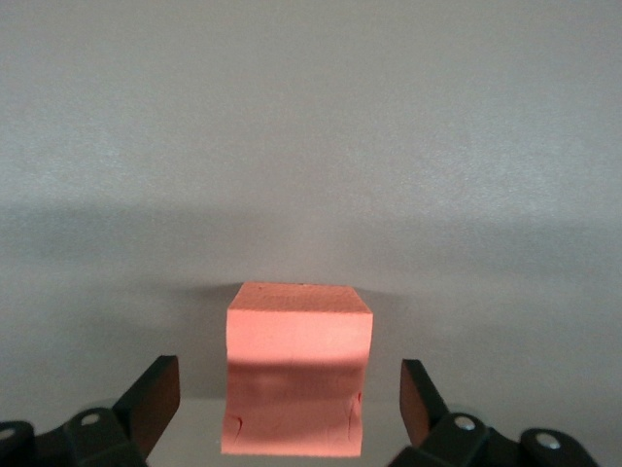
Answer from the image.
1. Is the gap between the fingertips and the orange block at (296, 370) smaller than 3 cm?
yes
